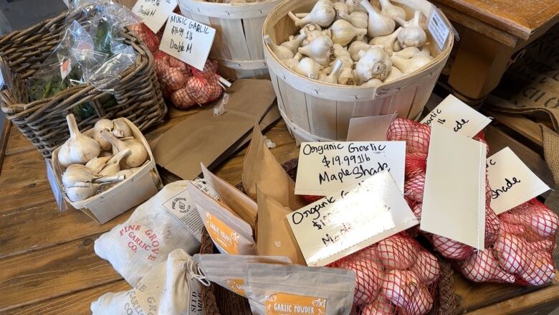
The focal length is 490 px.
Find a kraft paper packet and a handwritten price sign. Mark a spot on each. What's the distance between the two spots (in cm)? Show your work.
Kraft paper packet: pixel (216, 129), depth ≈ 71.1 cm
Handwritten price sign: pixel (187, 40), depth ≈ 74.3 cm
Difference in the image plane ≈ 14.3 cm
Depth difference = 74.3 − 71.1 = 3.2 cm
Total distance = √(difference in the image plane² + depth difference²) = √(14.3² + 3.2²) = 14.7 cm
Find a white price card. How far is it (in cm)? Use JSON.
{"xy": [350, 219], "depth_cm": 49.3}
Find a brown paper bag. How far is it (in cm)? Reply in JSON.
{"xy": [268, 174], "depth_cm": 54.0}
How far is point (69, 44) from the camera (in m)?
0.737
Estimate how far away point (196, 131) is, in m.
0.711
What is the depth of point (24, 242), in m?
0.636
